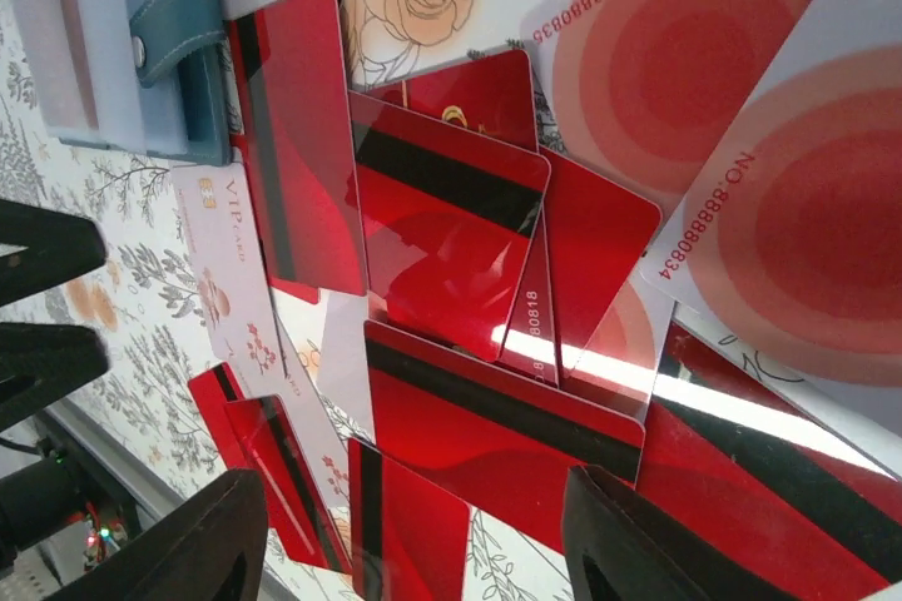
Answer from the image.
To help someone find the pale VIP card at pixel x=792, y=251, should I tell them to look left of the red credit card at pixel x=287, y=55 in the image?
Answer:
no
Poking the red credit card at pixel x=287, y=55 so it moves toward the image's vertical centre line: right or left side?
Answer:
left
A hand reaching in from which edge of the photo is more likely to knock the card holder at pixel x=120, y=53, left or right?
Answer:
left
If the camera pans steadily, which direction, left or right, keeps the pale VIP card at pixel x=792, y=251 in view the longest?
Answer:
right
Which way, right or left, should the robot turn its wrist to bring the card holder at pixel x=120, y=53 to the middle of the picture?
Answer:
left
